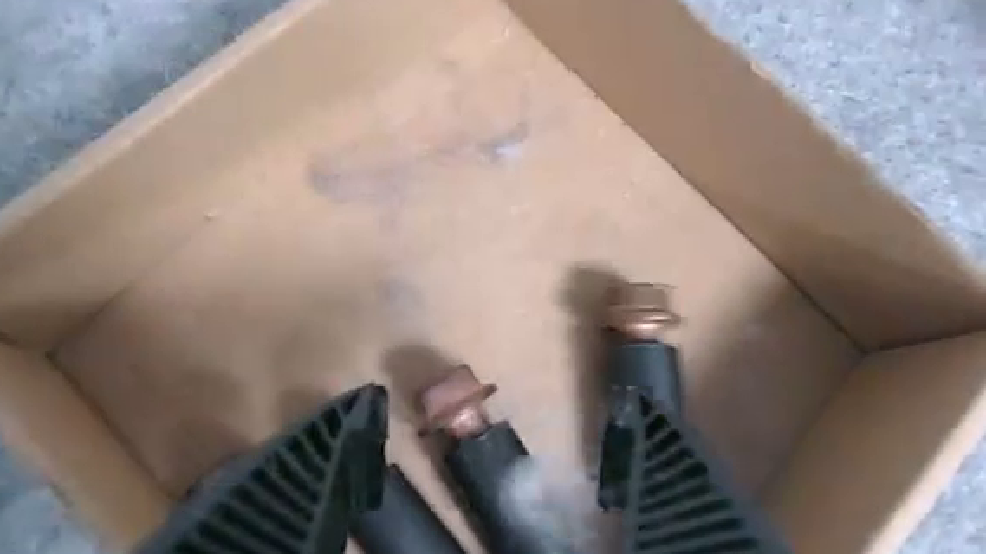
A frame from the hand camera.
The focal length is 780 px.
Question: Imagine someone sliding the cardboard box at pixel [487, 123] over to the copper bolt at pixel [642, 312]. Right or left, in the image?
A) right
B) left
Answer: A) right

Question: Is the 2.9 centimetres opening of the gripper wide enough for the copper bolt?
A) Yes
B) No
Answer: A) Yes

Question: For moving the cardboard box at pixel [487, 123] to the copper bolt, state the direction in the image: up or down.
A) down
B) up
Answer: A) down

